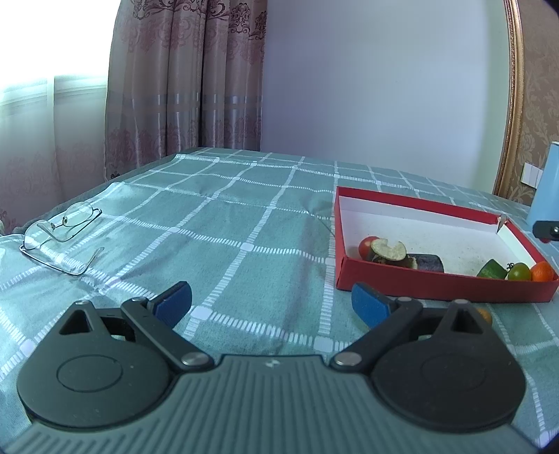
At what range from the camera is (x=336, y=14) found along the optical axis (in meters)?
0.938

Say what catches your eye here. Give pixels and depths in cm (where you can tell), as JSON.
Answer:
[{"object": "small orange-brown fruit", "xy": [486, 316]}, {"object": "red box", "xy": [412, 206], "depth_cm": 35.4}]

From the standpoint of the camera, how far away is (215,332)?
0.164 metres

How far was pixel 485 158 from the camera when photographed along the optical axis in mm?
861

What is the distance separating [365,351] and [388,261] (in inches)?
6.26

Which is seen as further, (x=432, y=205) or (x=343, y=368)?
(x=432, y=205)

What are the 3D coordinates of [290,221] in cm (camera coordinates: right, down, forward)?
(2.2, -0.1, 32.9)

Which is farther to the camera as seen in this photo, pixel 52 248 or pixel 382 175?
pixel 382 175

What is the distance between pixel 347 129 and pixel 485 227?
0.936m

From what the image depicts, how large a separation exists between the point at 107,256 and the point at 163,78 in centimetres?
78.4

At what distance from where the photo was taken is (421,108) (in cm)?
94.8

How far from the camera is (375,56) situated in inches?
37.61

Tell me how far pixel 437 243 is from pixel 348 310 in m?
0.193

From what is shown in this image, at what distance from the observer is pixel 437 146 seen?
0.972 metres

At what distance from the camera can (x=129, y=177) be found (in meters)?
0.460

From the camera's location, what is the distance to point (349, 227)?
0.324 meters

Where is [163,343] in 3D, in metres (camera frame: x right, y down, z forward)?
(-0.032, 0.036, 0.067)

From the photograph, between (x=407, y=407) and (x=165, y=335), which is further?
(x=165, y=335)
